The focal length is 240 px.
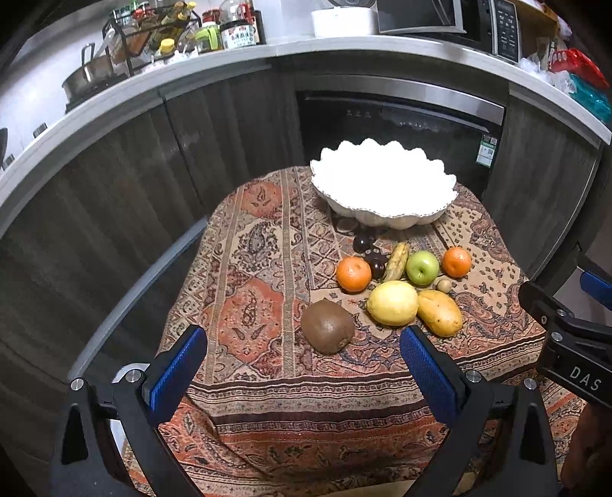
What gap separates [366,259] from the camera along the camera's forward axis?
14.04 inches

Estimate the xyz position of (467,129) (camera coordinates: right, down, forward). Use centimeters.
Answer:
(40.7, -32.4, 41.0)

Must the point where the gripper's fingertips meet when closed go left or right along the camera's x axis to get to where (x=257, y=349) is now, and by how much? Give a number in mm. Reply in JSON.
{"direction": "left", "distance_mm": 56}

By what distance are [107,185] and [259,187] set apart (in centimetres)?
34.4

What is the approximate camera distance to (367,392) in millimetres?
223

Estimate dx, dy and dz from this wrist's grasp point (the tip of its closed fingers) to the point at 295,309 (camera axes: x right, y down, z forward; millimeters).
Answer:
(-10, 30, 176)

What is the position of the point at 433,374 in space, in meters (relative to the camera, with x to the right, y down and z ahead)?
(0.051, 0.044, 0.074)

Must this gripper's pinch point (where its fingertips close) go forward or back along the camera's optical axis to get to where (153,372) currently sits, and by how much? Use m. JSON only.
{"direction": "back", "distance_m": 0.063}

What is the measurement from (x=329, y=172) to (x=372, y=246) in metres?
0.19

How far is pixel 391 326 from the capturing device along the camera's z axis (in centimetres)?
27.6

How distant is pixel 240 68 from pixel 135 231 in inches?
18.68

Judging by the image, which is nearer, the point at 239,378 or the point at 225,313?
the point at 239,378

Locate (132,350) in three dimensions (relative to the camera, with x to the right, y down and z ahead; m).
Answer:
(-0.435, 0.231, 0.453)

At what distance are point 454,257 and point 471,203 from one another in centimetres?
23.5

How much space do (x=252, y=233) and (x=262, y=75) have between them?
48.5 centimetres

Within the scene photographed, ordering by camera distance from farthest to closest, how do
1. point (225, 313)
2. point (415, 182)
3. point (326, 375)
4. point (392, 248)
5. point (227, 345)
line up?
point (415, 182) → point (392, 248) → point (225, 313) → point (227, 345) → point (326, 375)

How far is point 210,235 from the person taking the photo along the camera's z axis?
433 millimetres

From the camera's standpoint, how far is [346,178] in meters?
0.48

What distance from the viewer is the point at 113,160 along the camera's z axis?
0.30 meters

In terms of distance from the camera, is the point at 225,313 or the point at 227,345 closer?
the point at 227,345

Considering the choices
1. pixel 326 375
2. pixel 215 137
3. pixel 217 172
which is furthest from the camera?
pixel 217 172

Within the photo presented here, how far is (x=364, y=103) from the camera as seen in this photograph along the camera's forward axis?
0.52 meters

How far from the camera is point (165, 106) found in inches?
13.56

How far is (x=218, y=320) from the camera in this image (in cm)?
30.6

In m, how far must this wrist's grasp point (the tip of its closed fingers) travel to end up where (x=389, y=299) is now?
0.16

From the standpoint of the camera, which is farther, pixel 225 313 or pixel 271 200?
pixel 271 200

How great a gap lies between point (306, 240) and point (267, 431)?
294 mm
